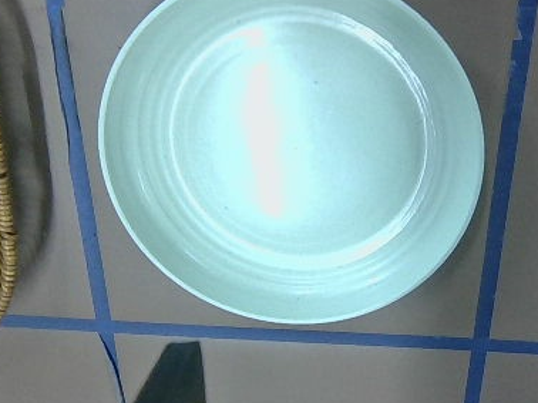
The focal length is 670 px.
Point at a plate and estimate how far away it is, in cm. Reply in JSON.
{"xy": [291, 127], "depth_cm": 35.3}
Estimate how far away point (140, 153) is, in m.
0.35
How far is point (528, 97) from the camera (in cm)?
34.6
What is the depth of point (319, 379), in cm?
43.3
